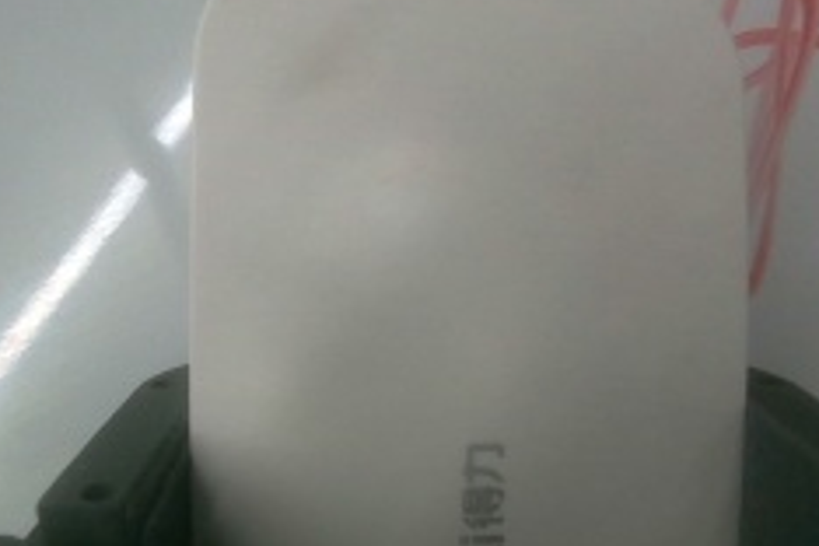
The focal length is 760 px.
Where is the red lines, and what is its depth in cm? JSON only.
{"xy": [817, 29], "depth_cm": 11.2}
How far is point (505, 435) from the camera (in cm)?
7.8
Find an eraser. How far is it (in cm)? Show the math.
Location: (467, 379)
Opposite edges: (190, 364), (743, 364)
Size in pixels = 743 - 190 = 553 px
True size ≈ 5.8 cm
Distance = focal length · true size / size in pixels = 760 · 5.8 / 553 = 8.0 cm
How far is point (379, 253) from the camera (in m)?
0.08
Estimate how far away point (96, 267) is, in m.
0.14
